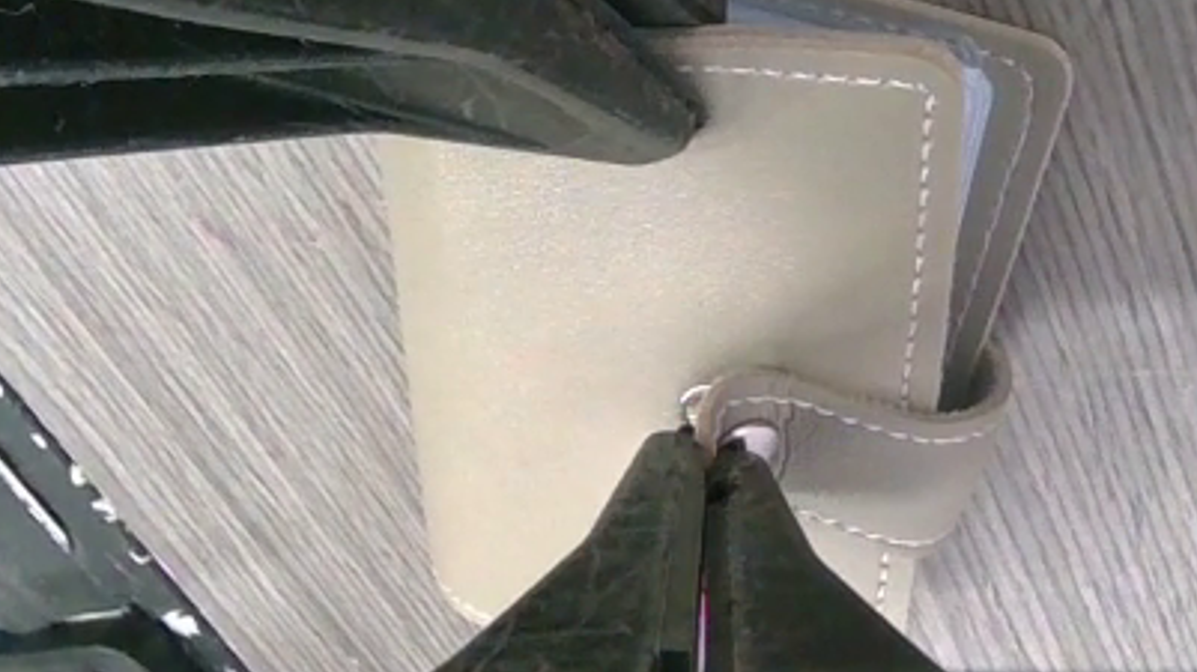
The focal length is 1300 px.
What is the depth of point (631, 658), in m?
0.086
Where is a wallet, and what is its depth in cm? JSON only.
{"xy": [741, 288], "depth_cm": 13.8}
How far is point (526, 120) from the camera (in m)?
0.115
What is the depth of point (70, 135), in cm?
10.5
